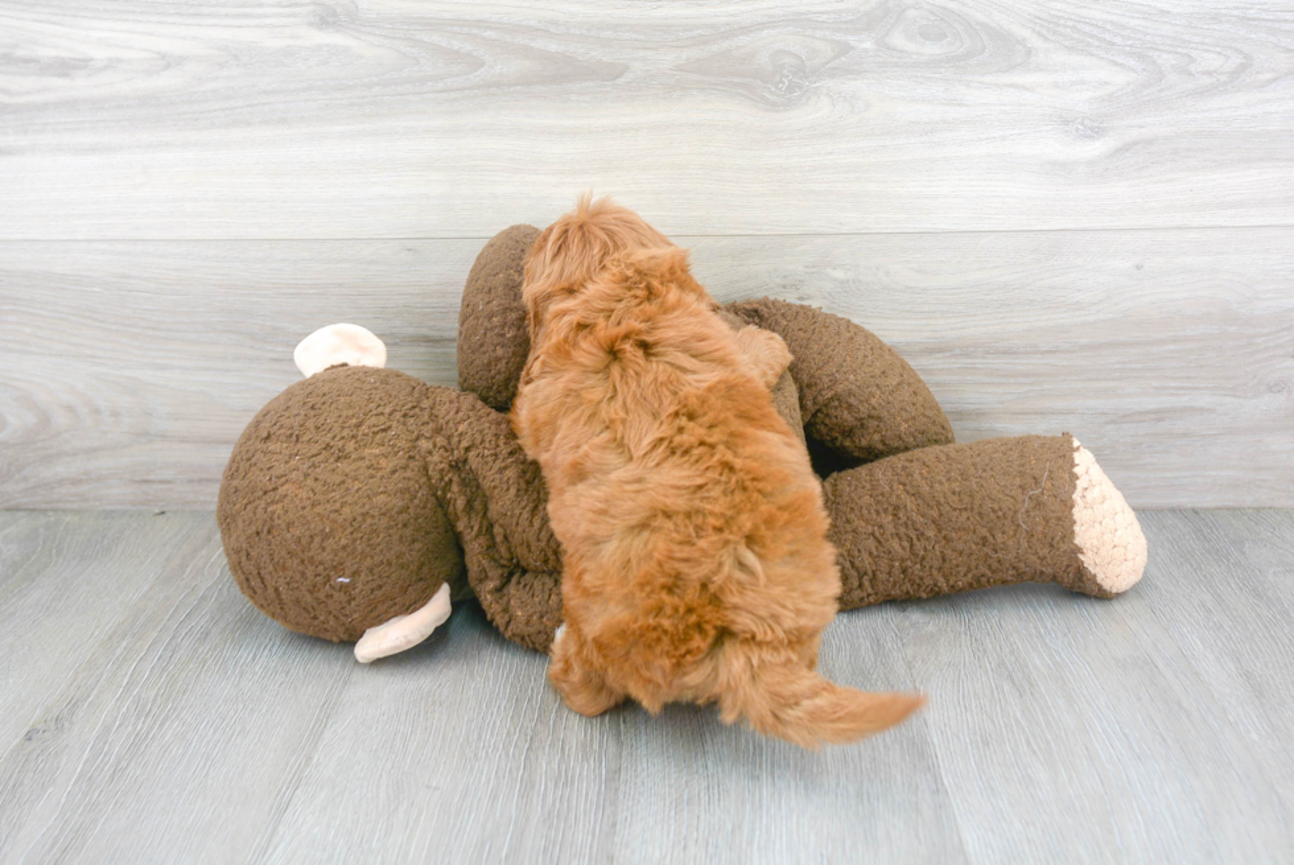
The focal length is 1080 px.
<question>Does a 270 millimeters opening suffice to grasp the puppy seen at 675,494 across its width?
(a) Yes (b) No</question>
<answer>a</answer>
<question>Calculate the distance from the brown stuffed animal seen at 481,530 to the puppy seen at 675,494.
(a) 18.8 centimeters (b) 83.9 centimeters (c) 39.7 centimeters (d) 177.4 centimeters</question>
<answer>a</answer>
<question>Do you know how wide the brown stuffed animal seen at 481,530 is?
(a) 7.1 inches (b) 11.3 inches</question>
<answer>b</answer>
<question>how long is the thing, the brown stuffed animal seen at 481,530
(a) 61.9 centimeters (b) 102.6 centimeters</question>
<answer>a</answer>
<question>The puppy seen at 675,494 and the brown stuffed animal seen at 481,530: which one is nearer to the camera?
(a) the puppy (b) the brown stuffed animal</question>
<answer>a</answer>
